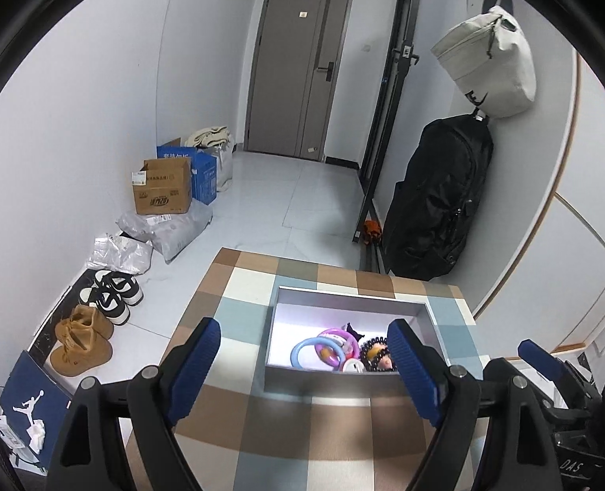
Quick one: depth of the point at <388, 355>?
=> 23.7 cm
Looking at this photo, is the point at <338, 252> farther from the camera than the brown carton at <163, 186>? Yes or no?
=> yes
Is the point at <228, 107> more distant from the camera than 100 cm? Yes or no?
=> yes
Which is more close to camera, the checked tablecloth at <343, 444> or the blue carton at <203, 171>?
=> the checked tablecloth
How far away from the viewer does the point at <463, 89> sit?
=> 34.5 cm
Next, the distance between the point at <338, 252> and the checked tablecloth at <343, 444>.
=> 102.1 cm
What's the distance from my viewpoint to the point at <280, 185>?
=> 176.2 cm
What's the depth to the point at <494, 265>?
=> 40.2 cm
